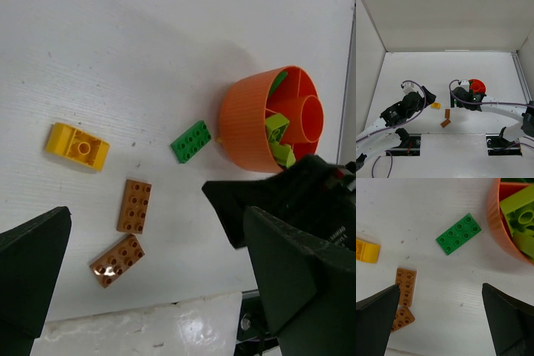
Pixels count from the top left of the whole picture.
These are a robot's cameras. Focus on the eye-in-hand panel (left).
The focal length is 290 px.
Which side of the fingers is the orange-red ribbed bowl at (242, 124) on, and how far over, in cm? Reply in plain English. I need to move sideways to line up with the orange-red ribbed bowl at (242, 124), and the move is 10.7 cm right.
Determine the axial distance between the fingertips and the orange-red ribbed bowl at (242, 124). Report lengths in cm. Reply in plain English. The forward distance from the fingertips along the approach axis to the orange-red ribbed bowl at (242, 124) is 21.7 cm.
